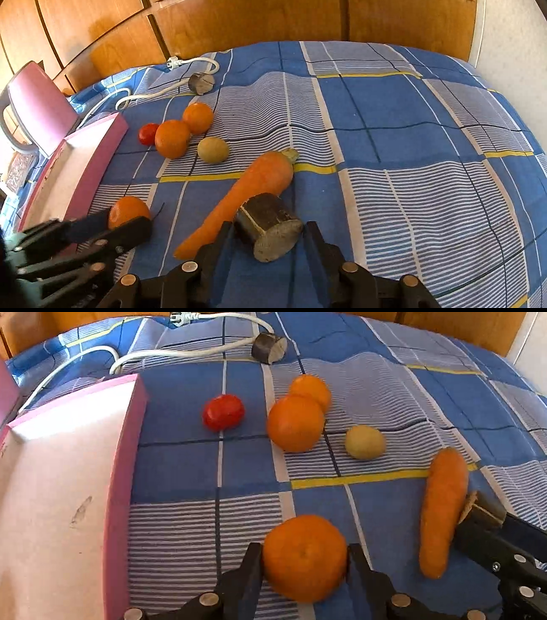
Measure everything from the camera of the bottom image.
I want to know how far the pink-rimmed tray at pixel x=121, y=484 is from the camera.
12.3 centimeters.

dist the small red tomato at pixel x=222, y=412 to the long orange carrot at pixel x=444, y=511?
15.7 centimeters.

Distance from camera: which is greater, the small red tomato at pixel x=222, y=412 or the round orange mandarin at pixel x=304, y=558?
The small red tomato.

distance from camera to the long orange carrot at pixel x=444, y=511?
13.4 centimeters.

